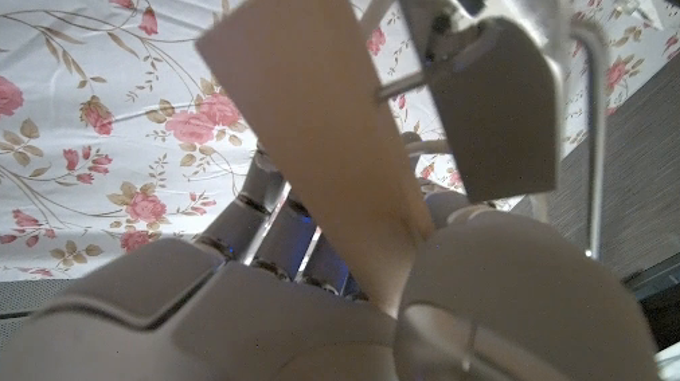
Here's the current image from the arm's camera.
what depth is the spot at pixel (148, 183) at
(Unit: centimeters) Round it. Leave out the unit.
42
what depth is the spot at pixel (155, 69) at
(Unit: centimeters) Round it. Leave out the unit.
34
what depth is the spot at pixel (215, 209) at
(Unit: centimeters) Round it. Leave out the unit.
50
